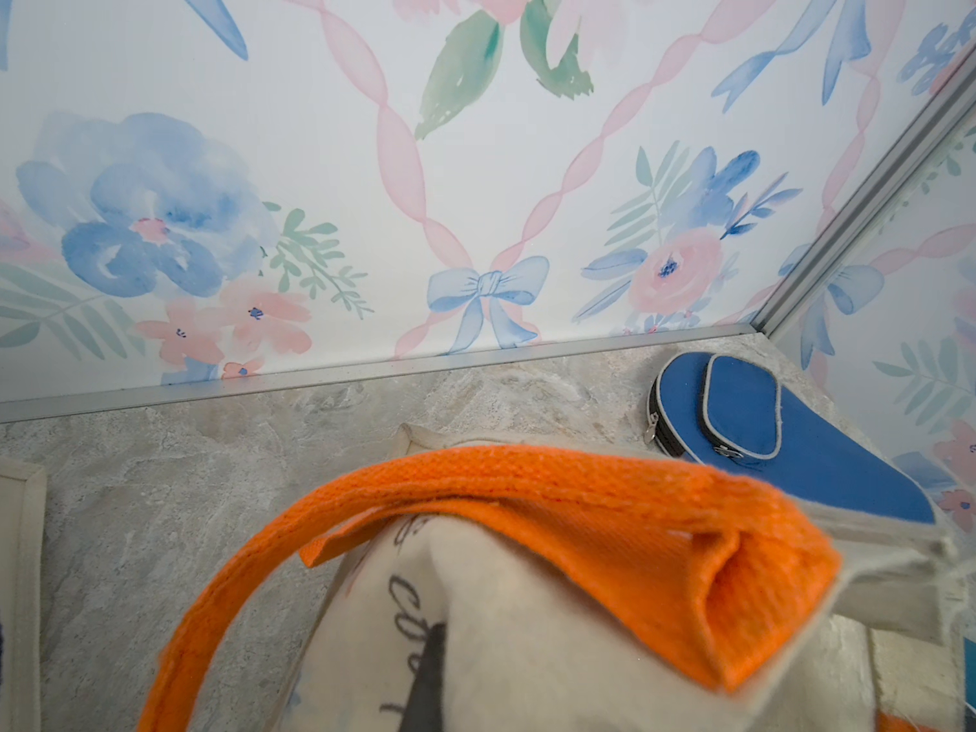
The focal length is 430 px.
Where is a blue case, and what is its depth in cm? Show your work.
Pixel: (729, 418)
Endpoints: (652, 389), (899, 470)
Apparent size = sqrt((899 - 652)^2 + (470 - 389)^2) = 260 px
Actual size: about 28.9 cm
Depth = focal length * actual size / apparent size = 430 * 28.9 / 260 = 47.8 cm
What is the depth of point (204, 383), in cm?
42.4
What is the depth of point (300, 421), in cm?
40.5
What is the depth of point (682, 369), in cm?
51.0
